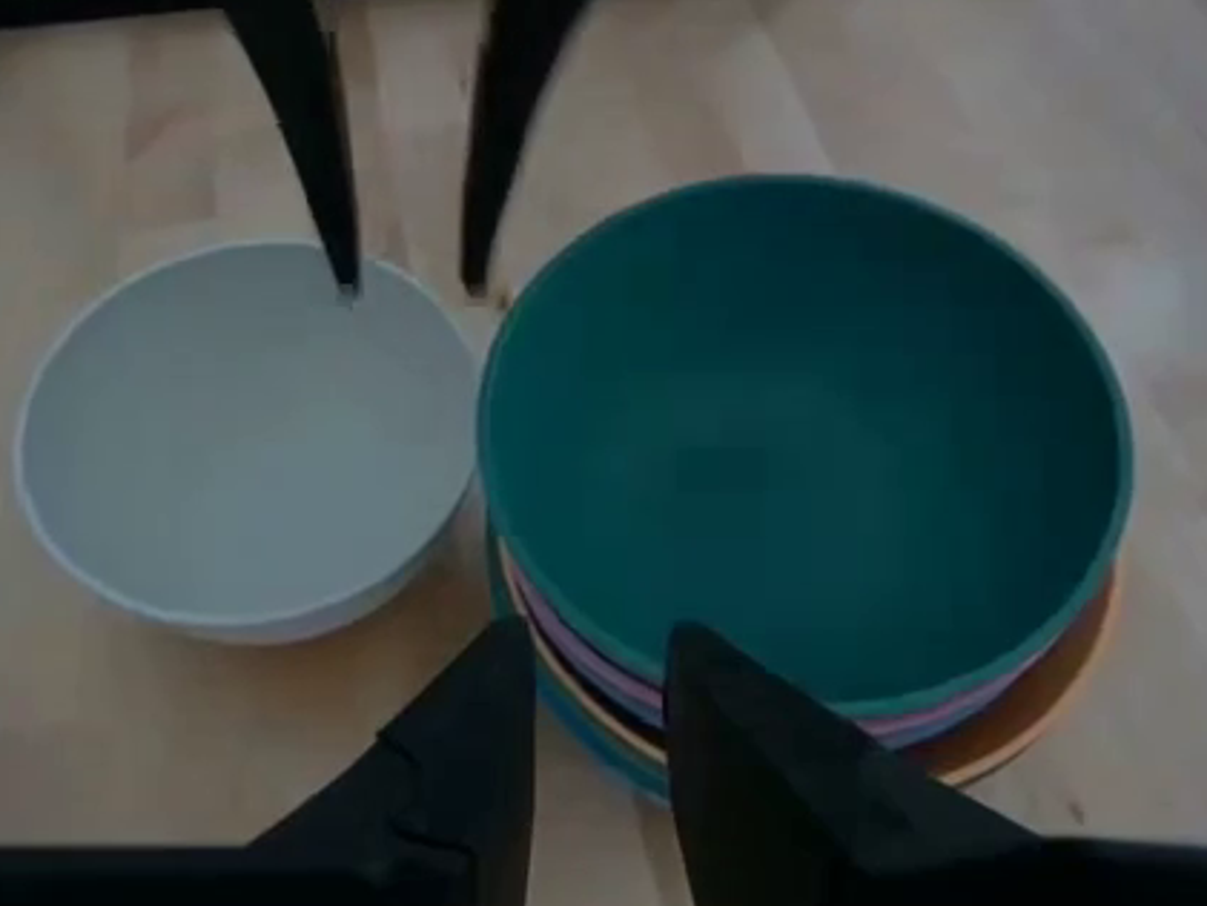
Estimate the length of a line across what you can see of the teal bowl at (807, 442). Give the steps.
Real size ≈ 15.5 cm
Edges: (485, 382), (1128, 500)
Size in the image = √((1128 - 485)² + (500 - 382)²) = 654 px
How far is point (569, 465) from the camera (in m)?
0.27
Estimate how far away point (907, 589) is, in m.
0.25
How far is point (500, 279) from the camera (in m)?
0.42
